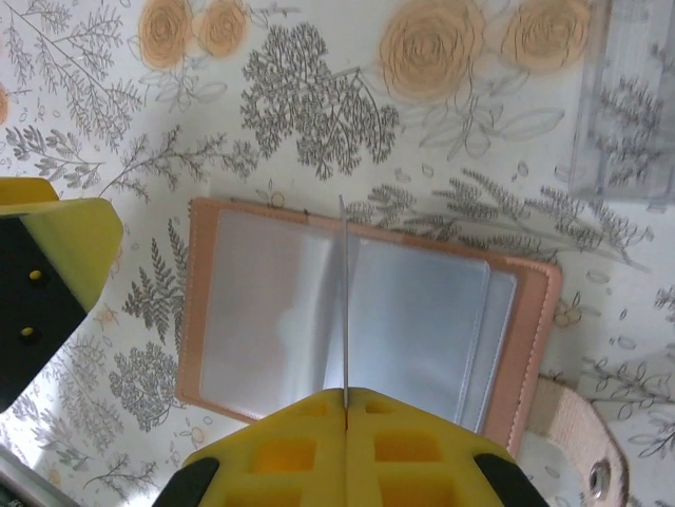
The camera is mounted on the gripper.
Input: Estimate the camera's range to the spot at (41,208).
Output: 125 mm.
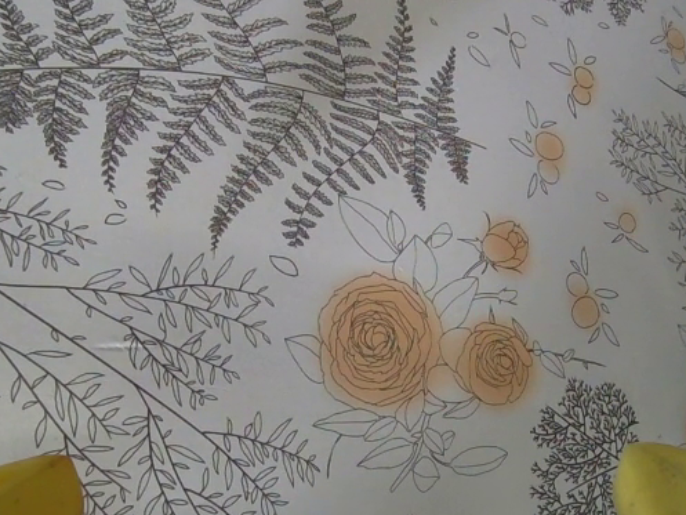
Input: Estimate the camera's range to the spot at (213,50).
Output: 159 mm.
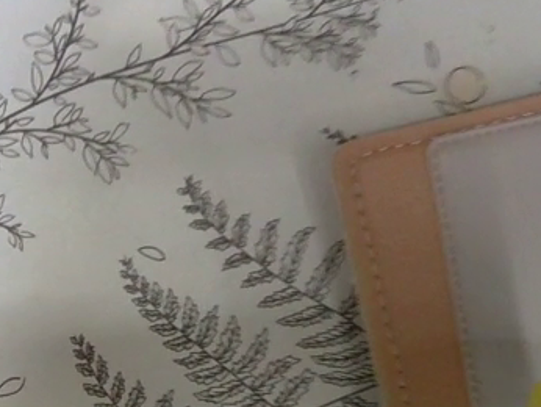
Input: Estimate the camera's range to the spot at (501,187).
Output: 122 mm.
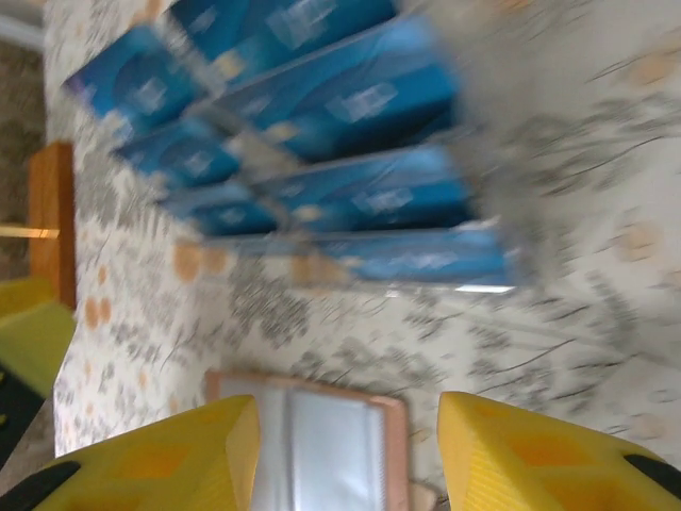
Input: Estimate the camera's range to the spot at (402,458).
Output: 212 mm.
